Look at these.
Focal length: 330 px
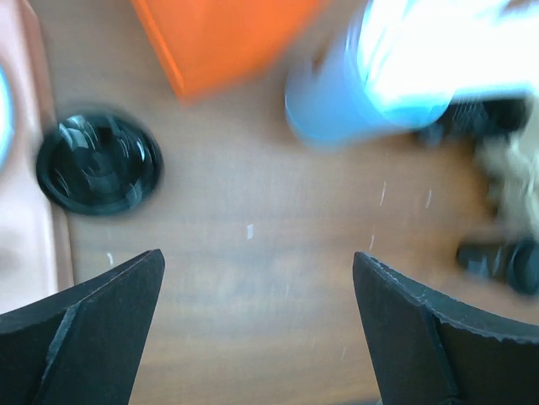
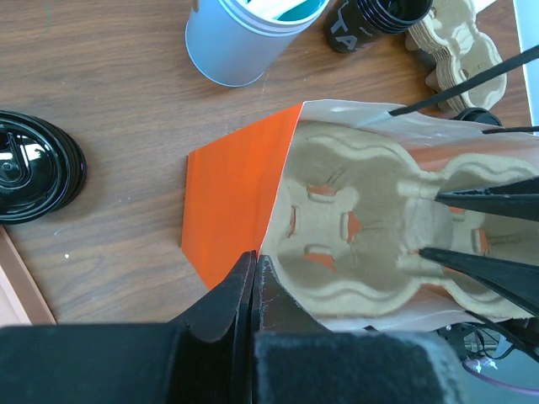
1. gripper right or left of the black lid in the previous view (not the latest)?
right
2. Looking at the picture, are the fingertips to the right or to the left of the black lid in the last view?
right
